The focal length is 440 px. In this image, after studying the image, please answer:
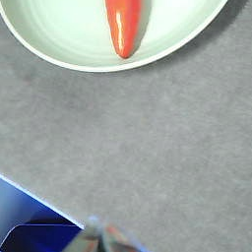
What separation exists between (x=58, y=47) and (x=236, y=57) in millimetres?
135

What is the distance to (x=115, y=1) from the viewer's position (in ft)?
1.115

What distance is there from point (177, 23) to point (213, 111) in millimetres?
74

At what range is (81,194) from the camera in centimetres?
32.5

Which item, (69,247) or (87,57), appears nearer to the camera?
(69,247)

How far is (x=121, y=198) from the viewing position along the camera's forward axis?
1.043 ft

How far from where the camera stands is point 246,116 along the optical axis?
316 millimetres

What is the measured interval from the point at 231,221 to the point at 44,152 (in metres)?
0.146

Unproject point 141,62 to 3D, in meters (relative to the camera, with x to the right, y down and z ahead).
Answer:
(0.011, -0.046, 0.324)

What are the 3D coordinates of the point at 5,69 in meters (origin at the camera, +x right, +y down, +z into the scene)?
(-0.101, -0.047, 0.370)

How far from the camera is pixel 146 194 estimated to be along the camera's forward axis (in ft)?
1.033

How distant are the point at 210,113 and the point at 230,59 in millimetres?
43

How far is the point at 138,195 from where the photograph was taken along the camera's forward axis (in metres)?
0.316

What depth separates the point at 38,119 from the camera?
1.148 ft

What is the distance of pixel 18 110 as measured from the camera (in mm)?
356

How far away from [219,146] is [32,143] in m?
0.142

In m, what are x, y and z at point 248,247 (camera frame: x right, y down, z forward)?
(0.080, 0.079, 0.291)

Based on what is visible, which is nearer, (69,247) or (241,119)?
(69,247)

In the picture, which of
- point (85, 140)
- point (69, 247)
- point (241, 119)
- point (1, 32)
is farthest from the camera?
point (1, 32)

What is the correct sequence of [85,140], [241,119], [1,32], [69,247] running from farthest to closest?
1. [1,32]
2. [85,140]
3. [241,119]
4. [69,247]

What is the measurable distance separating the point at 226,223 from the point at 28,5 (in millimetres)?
238

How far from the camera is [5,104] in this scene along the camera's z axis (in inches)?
14.16

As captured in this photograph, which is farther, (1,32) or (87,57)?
(1,32)
